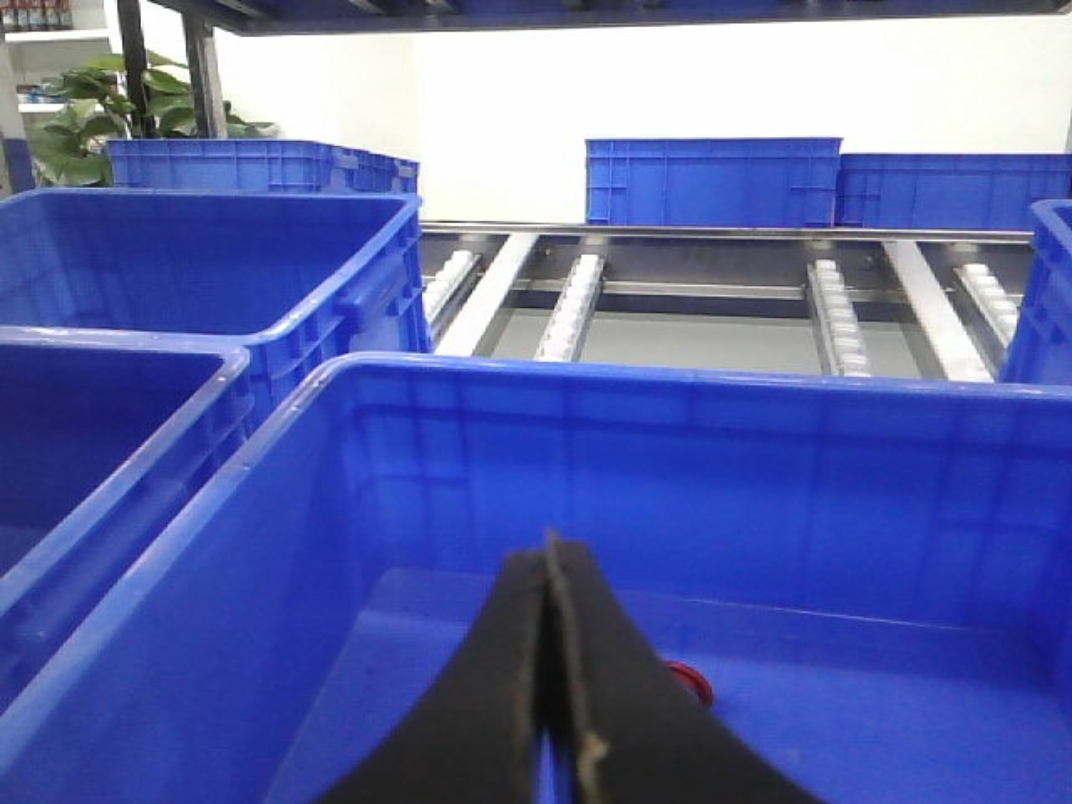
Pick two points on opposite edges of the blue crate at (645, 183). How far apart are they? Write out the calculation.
True size ≈ 41.7 cm
Edge pixels: (588, 184), (834, 182)
Size in pixels = sqrt((834 - 588)^2 + (184 - 182)^2) = 246 px
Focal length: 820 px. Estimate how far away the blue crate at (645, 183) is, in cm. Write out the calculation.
Depth = focal length * true size / size in pixels = 820 * 41.7 / 246 = 139.0 cm
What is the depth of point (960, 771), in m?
0.413
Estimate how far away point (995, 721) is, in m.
0.437
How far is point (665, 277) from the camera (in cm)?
111.5
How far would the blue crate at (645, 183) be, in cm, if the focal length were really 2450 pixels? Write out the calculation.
Depth = focal length * true size / size in pixels = 2450 * 41.7 / 246 = 415.3 cm
